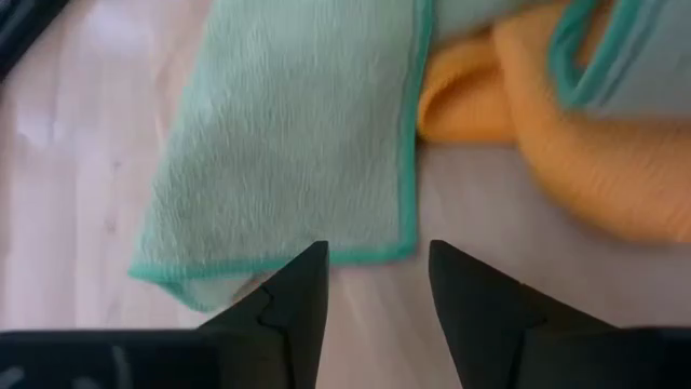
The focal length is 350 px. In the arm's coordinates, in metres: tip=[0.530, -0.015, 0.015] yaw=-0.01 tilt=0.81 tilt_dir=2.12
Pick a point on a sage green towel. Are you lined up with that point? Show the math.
Sage green towel: pixel (286, 174)
Going straight down, the gripper lands at: (396, 263)
Gap right in the image ≈ -0.038 m
Gap up in the image ≈ 0.036 m
Image right, in the arm's axes = (cos(yaw), sin(yaw)) = (cos(-0.01), sin(-0.01)) = (1.000, -0.010)
Image up, in the arm's axes = (-sin(yaw), cos(yaw)) = (0.010, 1.000)
Move = gap right × image right + gap up × image up = -0.038 × (1.000, -0.010) + 0.036 × (0.010, 1.000) = (-0.038, 0.036) m
New position = tip + move = (0.530, -0.015) + (-0.038, 0.036) = (0.492, 0.021) m
Distance to move = √((-0.038)² + 0.036²) = 0.052 m
Lined up (within 0.02 m)? 0.052 ≥ 0.02, so no
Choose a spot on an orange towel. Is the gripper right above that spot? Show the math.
Orange towel: pixel (610, 165)
Going straight down, the gripper lands at: (396, 263)
Gap right in the image ≈ 0.063 m
Gap up in the image ≈ 0.019 m
Image right, in the arm's axes = (cos(yaw), sin(yaw)) = (cos(-0.01), sin(-0.01)) = (1.000, -0.010)
Image up, in the arm's axes = (-sin(yaw), cos(yaw)) = (0.010, 1.000)
Move = gap right × image right + gap up × image up = 0.063 × (1.000, -0.010) + 0.019 × (0.010, 1.000) = (0.063, 0.018) m
New position = tip + move = (0.530, -0.015) + (0.063, 0.018) = (0.593, 0.003) m
Distance to move = √(0.063² + 0.018²) = 0.066 m
Lined up (within 0.02 m)? 0.066 ≥ 0.02, so no
